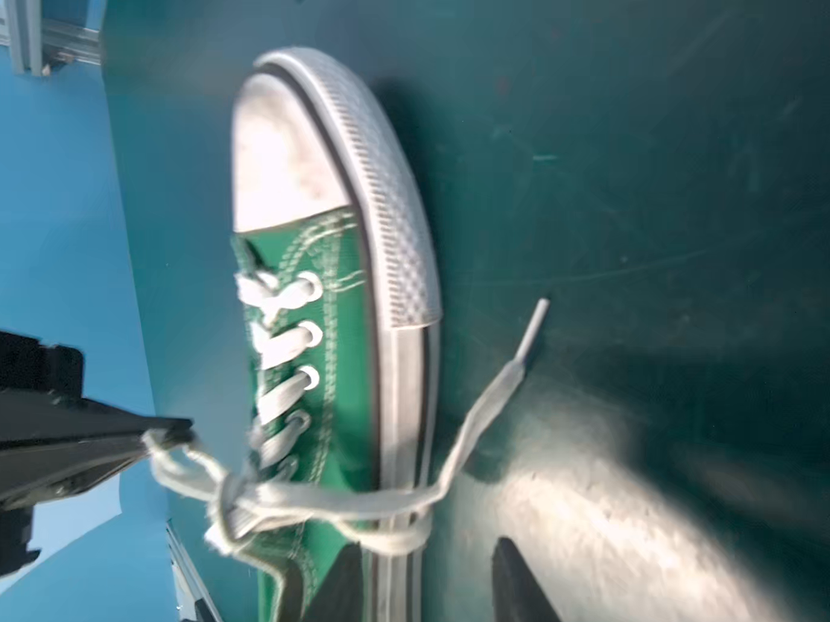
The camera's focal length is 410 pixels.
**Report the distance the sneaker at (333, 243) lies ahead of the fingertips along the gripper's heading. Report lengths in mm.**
Around 64 mm

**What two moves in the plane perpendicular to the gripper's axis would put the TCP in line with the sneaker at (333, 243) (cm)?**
Left by 2.4 cm, up by 5.2 cm

